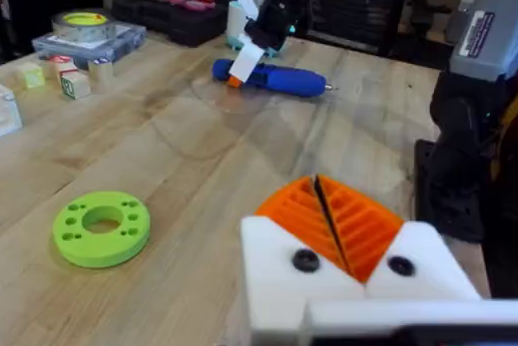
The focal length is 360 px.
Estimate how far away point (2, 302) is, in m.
0.297
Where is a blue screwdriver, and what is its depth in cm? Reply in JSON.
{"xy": [300, 82], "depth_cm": 63.4}
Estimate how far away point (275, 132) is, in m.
0.553
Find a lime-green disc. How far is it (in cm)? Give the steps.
Pixel: (90, 249)
Opposite edges: (53, 229), (149, 229)
Size in pixels = 149 − 53 = 96 px
Physical size ≈ 8.8 cm
Distance from the camera = focal length × physical size ÷ size in pixels = 360 × 8.8 ÷ 96 = 33.0 cm
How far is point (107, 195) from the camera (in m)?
0.380
